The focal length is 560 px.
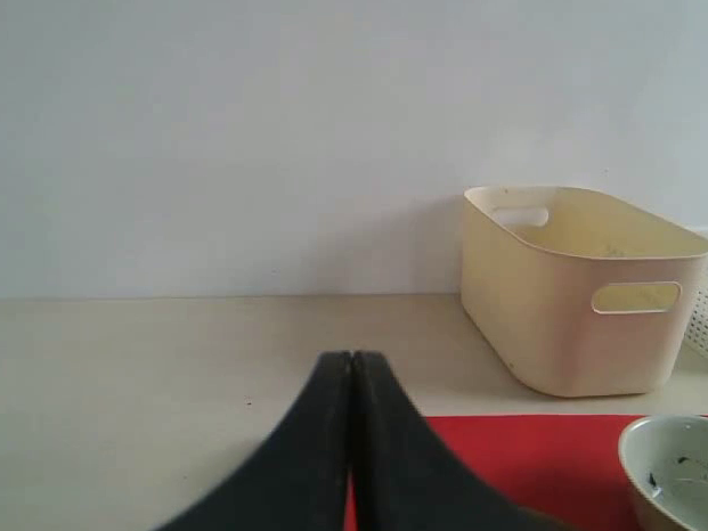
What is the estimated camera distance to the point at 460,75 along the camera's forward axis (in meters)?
0.60

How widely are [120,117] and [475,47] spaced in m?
0.39

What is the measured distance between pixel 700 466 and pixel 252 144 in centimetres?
49.3

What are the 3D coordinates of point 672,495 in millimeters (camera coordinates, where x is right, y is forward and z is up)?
(206, 375, -149)

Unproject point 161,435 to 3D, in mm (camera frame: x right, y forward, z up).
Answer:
(-153, 454, -135)

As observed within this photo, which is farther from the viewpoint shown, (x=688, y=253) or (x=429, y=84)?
(x=429, y=84)

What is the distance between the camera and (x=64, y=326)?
2.008 ft

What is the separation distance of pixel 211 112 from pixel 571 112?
40.0 cm

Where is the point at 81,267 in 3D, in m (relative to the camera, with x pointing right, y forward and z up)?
(-0.319, 0.661, -0.002)

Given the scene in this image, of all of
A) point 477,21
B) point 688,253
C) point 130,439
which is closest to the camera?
point 130,439

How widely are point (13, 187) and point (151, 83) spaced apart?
19.5 centimetres

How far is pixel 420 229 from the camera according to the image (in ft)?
2.22

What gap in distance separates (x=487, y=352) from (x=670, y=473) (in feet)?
0.74

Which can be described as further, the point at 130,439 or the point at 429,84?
the point at 429,84

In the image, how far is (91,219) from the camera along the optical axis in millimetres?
638

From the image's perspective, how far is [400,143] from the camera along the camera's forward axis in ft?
2.07

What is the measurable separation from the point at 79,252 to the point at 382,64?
0.41 m

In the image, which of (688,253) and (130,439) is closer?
(130,439)

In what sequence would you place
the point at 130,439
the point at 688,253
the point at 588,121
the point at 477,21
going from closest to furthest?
1. the point at 130,439
2. the point at 688,253
3. the point at 477,21
4. the point at 588,121

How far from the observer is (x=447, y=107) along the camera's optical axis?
2.025 ft

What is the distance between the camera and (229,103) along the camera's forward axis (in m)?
0.60

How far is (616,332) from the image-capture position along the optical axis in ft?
1.58

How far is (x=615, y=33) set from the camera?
0.60 meters
